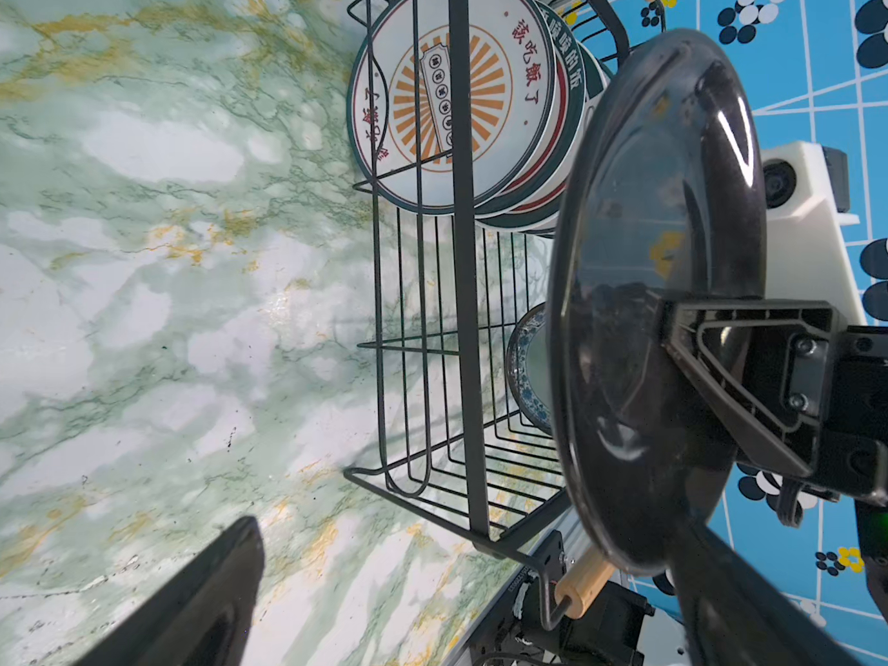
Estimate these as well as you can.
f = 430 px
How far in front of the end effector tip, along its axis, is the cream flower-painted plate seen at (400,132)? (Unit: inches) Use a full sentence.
Measured along the approach axis, the fingertips are short of the cream flower-painted plate seen at (400,132) by 13.0 in.
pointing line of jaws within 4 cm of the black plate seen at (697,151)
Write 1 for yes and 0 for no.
0
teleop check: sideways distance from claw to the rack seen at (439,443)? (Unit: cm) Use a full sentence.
The lateral offset of the rack seen at (439,443) from the gripper fingertips is 1.8 cm to the left.
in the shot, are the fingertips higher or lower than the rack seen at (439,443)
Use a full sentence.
In the shot, the fingertips appear lower than the rack seen at (439,443).
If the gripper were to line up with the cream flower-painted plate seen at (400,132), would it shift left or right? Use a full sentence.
To grasp the cream flower-painted plate seen at (400,132), the jaws have to slide left.
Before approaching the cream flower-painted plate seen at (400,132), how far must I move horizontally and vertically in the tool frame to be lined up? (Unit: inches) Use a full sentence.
Move the gripper 1.9 in to the left and 1.4 in up.
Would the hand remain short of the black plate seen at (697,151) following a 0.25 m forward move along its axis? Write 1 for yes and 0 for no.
0
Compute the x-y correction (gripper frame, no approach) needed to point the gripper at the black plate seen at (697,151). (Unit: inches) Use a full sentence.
Move the gripper 3.6 in to the right and 2.3 in up.
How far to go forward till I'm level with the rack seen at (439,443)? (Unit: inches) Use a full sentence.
Projected onto the approach axis, the distance from the fingertips to the rack seen at (439,443) comes to 10.7 in.
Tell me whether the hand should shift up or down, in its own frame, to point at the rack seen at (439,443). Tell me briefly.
Move down.
